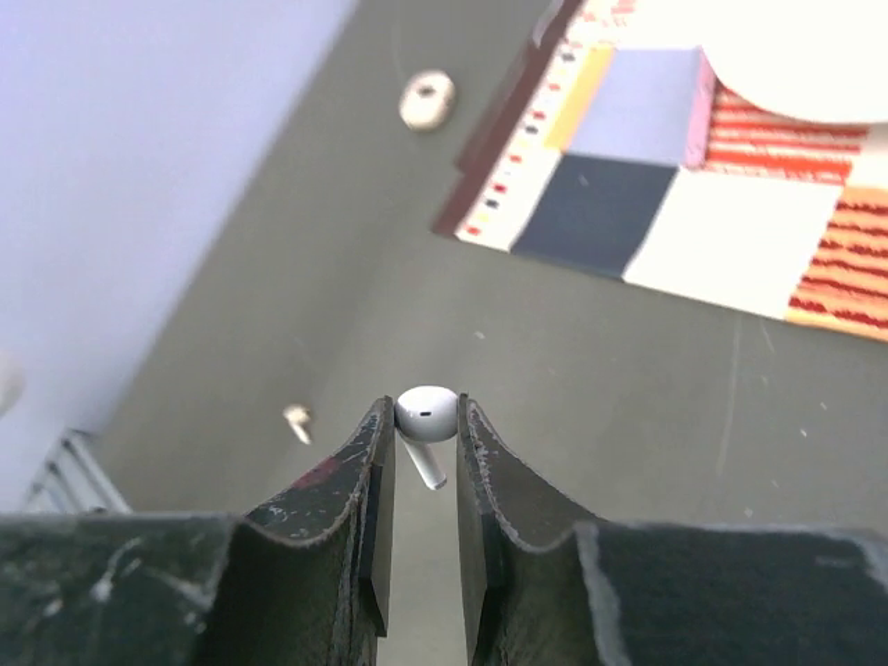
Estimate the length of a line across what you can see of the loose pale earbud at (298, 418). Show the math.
Physical size ≈ 3.4 cm
Endpoints: (291, 405), (311, 439)
Size in pixels = √((311 - 291)² + (439 - 405)²) = 39 px
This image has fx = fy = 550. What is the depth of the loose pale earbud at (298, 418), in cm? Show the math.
Depth = focal length × physical size / size in pixels = 550 × 3.4 / 39 = 47.9 cm
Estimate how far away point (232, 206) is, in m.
0.645
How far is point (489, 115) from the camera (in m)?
0.470
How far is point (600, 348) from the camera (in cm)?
33.8
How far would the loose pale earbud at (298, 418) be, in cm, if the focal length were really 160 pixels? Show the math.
Depth = focal length × physical size / size in pixels = 160 × 3.4 / 39 = 13.9 cm
